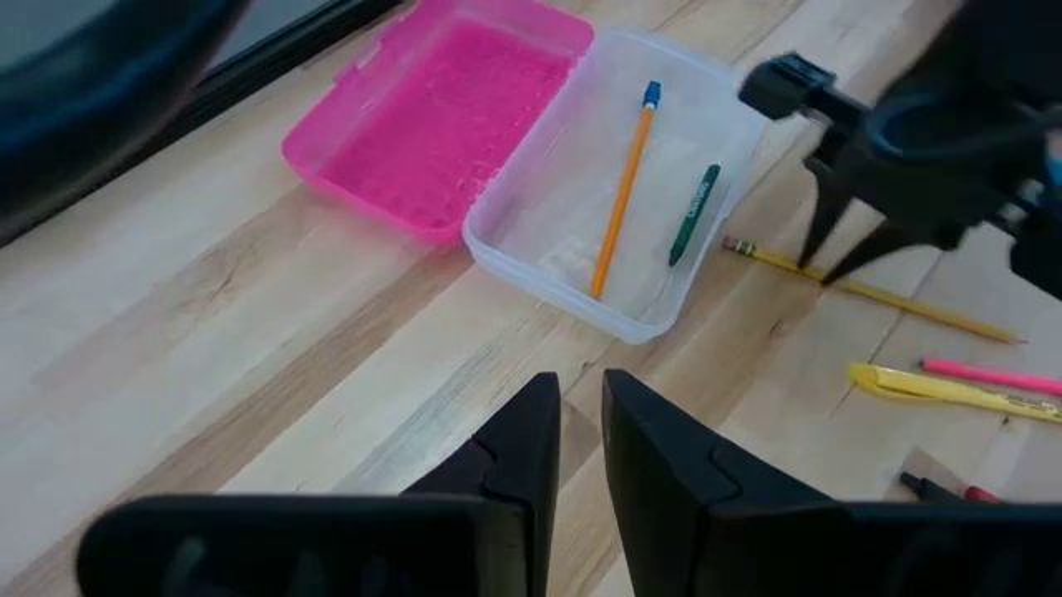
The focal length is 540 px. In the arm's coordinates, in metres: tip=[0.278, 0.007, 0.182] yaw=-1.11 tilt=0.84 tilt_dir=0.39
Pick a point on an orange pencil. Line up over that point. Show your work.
Orange pencil: at (623, 199)
Going straight down, the gripper lands at: (525, 513)
Gap right in the picture ≈ 0.062 m
Gap up in the picture ≈ 0.196 m
Picture right, in the arm's axes = (cos(yaw), sin(yaw)) = (cos(-1.11), sin(-1.11)) = (0.445, -0.896)
Picture up, in the arm's axes = (-sin(yaw), cos(yaw)) = (0.896, 0.445)
Move = gap right × picture right + gap up × picture up = 0.062 × (0.445, -0.896) + 0.196 × (0.896, 0.445) = (0.203, 0.032) m
New position = tip + move = (0.278, 0.007) + (0.203, 0.032) = (0.481, 0.039) m
Distance to move = √(0.203² + 0.032²) = 0.206 m
Lined up before moving (within 0.02 m)? 0.206 ≥ 0.02, so no
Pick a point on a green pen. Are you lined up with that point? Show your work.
Green pen: at (696, 218)
Going straight down, the gripper lands at: (525, 513)
Gap right in the picture ≈ 0.109 m
Gap up in the picture ≈ 0.182 m
Picture right, in the arm's axes = (cos(yaw), sin(yaw)) = (cos(-1.11), sin(-1.11)) = (0.445, -0.896)
Picture up, in the arm's axes = (-sin(yaw), cos(yaw)) = (0.896, 0.445)
Move = gap right × picture right + gap up × picture up = 0.109 × (0.445, -0.896) + 0.182 × (0.896, 0.445) = (0.212, -0.017) m
New position = tip + move = (0.278, 0.007) + (0.212, -0.017) = (0.490, -0.010) m
Distance to move = √(0.212² + (-0.017)²) = 0.213 m
Lined up (within 0.02 m)? 0.213 ≥ 0.02, so no
